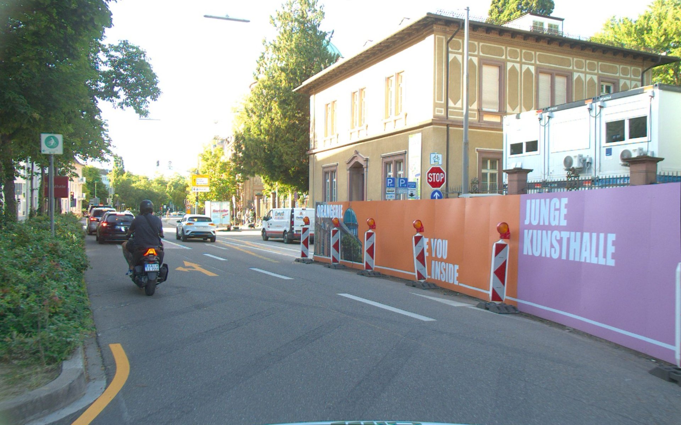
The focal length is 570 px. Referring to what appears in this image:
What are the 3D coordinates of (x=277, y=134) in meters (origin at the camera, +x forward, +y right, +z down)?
(42.46, -5.08, -5.30)

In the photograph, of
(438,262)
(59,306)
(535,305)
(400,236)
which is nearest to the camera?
(59,306)

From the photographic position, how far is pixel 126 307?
8830 mm

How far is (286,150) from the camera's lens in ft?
139

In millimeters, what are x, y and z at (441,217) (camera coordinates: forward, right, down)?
(13340, 2215, 187)

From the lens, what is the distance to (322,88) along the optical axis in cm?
3996

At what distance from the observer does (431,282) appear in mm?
13281

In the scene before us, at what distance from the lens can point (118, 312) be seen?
8.47 meters

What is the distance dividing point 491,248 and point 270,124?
32564 mm

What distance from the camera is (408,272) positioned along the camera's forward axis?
1430 cm

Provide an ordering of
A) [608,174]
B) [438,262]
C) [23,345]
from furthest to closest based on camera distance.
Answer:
1. [608,174]
2. [438,262]
3. [23,345]

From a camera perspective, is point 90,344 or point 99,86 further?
point 99,86

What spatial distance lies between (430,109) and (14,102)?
17577mm

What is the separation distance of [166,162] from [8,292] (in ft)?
174

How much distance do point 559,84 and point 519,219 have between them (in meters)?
23.0

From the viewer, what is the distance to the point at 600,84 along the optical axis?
31.6 m

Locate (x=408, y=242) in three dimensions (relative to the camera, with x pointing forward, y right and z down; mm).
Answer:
(14665, 1603, 819)

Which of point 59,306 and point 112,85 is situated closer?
point 59,306

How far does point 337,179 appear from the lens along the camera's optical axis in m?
37.3

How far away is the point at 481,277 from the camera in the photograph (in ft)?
37.6

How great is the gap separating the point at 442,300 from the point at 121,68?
641 inches

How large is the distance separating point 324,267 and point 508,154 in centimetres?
1110
